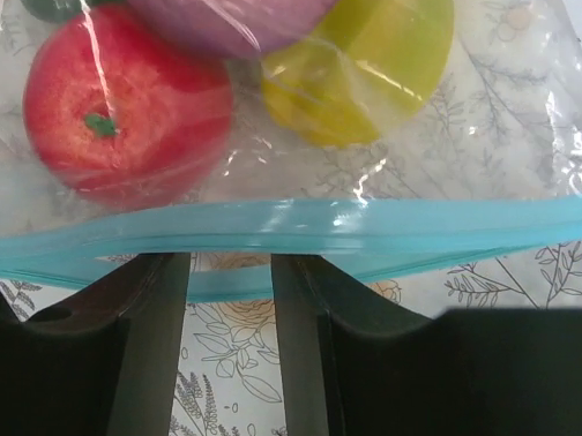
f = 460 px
Operator: Would swinging the camera right bring the red apple at <124, 115> closer to the middle of the image?
Robot: no
Operator: Splitting the image down the middle, would the right piece hold more or less of the red apple at <124, 115> than the left piece?
Robot: less
